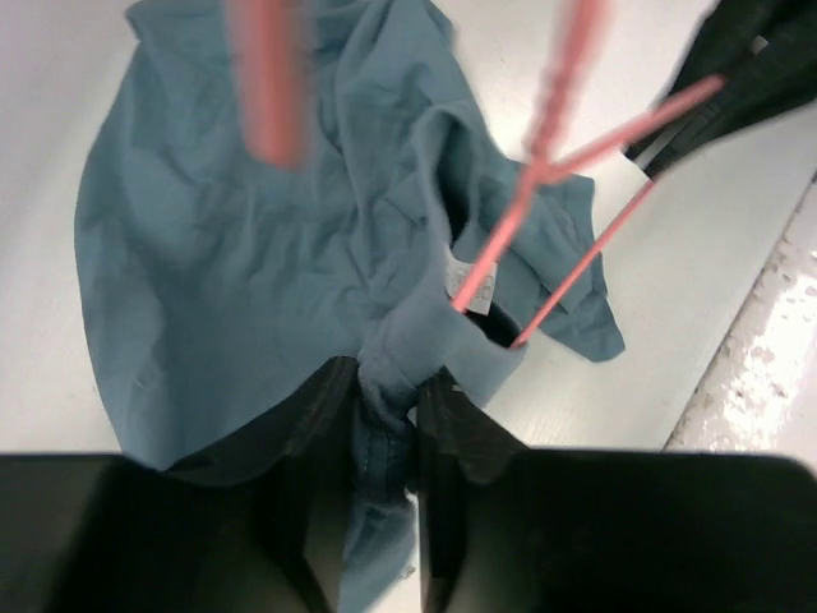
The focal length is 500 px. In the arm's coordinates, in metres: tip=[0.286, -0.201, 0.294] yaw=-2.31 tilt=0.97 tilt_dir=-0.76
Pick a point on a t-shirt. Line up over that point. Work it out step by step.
T-shirt: pixel (383, 396)
Going straight down, the gripper lands at: (385, 371)
Offset right in the image ≈ 0.000 m
Offset up in the image ≈ -0.006 m
Image right, in the arm's axes = (cos(yaw), sin(yaw)) = (cos(-2.31), sin(-2.31)) = (-0.674, -0.739)
Image up, in the arm's axes = (-sin(yaw), cos(yaw)) = (0.739, -0.674)
Move = offset right · image right + offset up · image up = 0.000 · (-0.674, -0.739) + (-0.006) · (0.739, -0.674) = (-0.004, 0.004) m
Goal = tip + move = (0.286, -0.201) + (-0.004, 0.004) = (0.282, -0.197) m
Distance to move = √((-0.004)² + 0.004²) = 0.006 m
Lined up before moving (within 0.02 m)? 0.006 < 0.02, so yes
